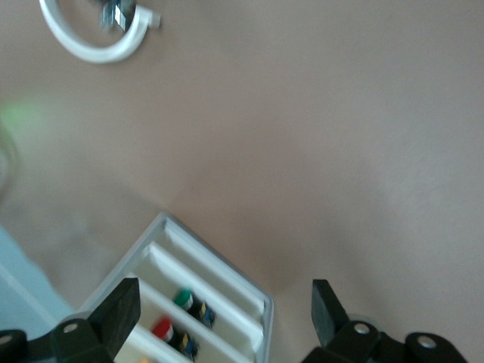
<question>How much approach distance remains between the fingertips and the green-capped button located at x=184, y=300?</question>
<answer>around 12.4 in</answer>
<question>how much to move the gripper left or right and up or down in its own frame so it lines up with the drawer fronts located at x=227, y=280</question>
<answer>left: 0.9 in / down: 6.2 in</answer>
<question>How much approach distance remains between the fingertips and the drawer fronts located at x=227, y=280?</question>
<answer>around 15.3 in</answer>
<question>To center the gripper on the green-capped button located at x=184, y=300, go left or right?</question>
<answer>left</answer>
